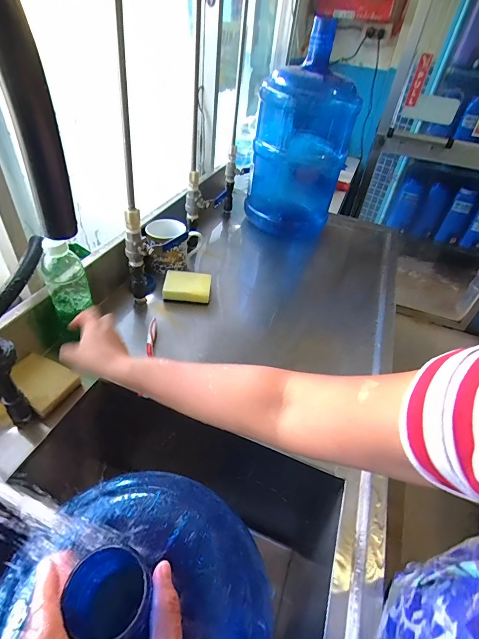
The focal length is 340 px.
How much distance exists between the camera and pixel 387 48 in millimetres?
1417

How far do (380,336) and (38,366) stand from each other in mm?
646

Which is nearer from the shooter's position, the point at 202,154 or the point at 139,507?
the point at 139,507

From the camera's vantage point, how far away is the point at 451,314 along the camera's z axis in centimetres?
204.8

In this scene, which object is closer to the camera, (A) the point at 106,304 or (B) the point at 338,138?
(A) the point at 106,304

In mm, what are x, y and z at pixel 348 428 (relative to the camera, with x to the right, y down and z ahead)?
(90, 91, 282)

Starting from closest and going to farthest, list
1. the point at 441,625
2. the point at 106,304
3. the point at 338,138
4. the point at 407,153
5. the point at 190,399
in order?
the point at 441,625 < the point at 190,399 < the point at 106,304 < the point at 338,138 < the point at 407,153

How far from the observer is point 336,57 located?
159.9 cm

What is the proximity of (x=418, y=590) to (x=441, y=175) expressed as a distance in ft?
8.509

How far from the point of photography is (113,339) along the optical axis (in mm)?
481

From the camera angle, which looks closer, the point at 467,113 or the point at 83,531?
the point at 83,531

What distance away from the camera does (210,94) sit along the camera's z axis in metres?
0.963

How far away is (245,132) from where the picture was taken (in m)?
1.129

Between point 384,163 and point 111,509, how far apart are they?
259.9cm

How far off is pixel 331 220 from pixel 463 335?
1427 mm

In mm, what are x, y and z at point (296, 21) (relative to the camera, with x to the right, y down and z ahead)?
(231, -1201, 1371)

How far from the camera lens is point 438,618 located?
0.214 metres

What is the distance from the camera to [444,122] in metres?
1.795

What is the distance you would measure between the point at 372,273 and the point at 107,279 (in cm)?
66.0

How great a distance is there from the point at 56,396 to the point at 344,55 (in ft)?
6.108

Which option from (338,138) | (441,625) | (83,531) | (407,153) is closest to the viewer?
(441,625)

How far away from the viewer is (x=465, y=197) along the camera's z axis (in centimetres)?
234.1

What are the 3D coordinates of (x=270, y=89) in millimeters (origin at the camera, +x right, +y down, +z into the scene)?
(73, -541, 797)
